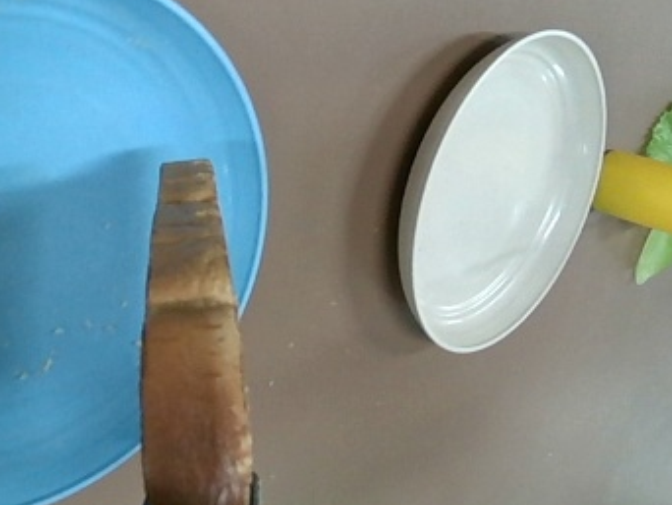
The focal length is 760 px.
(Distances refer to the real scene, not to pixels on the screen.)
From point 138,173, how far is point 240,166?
46 millimetres

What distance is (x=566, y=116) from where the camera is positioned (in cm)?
50.8

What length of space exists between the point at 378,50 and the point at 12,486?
0.257m

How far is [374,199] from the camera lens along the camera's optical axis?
41.5 cm

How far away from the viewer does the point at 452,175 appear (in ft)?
1.474

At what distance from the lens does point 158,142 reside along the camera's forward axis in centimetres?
29.1

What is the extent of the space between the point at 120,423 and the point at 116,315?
46 mm

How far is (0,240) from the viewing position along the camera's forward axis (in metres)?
0.255

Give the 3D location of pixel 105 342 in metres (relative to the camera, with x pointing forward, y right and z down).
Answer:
(0.302, -0.094, 0.037)

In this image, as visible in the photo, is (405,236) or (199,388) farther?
(405,236)

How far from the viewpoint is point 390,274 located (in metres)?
0.451

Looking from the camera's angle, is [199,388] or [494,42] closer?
[199,388]

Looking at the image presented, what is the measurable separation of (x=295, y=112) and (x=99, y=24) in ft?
0.385

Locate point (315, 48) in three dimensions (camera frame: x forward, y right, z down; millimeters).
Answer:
(346, -10, -93)

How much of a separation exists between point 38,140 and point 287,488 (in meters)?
0.271

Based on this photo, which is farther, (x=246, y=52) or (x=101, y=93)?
(x=246, y=52)

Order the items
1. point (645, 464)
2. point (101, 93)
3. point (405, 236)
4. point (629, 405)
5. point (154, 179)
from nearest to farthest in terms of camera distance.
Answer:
1. point (101, 93)
2. point (154, 179)
3. point (405, 236)
4. point (629, 405)
5. point (645, 464)

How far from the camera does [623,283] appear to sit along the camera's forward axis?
2.396 feet

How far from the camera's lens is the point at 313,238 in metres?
0.389

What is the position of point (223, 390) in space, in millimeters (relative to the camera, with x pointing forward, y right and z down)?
(125, -19, 23)

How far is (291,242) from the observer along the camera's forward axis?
0.378 metres

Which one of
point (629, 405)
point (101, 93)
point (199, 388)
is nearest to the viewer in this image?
point (199, 388)

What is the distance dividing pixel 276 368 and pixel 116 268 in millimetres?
132
